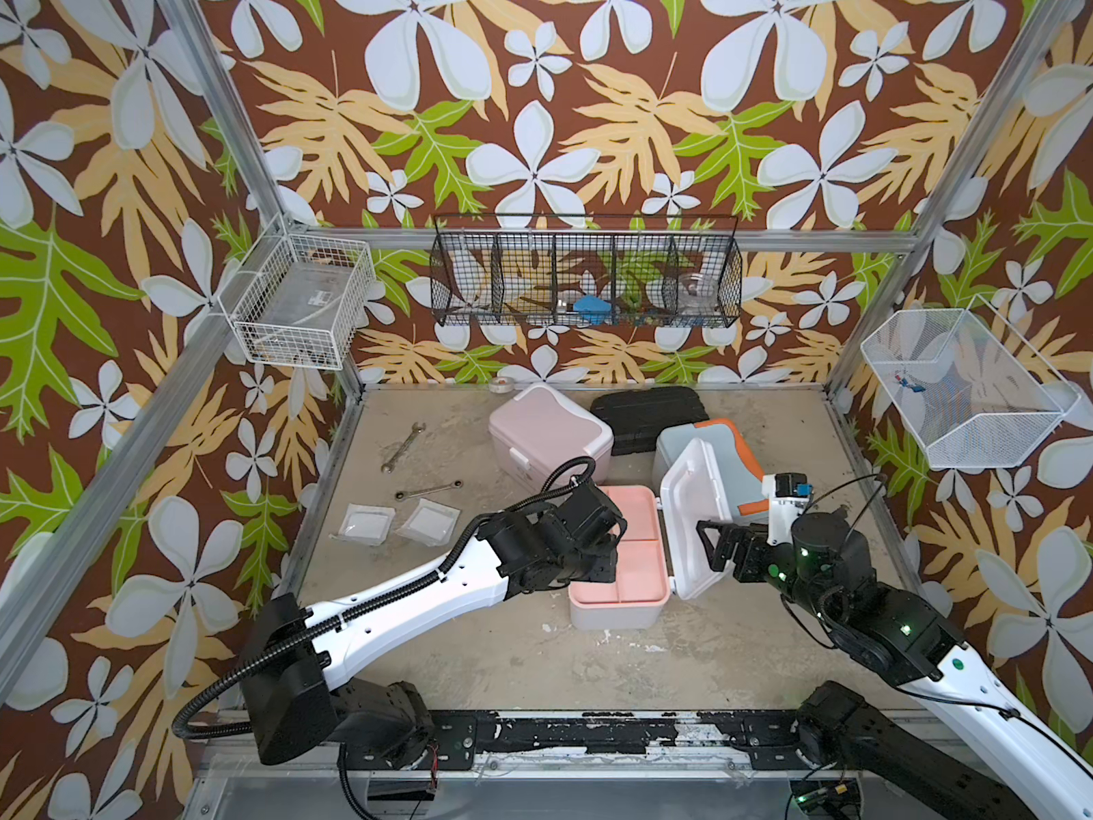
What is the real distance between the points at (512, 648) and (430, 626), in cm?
40.8
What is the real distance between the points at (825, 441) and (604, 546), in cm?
72.4
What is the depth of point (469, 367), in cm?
123.8
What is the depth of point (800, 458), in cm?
110.4
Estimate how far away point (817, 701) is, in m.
0.68
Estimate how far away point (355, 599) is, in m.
0.45
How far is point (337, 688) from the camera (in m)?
0.43
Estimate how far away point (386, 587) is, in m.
0.47
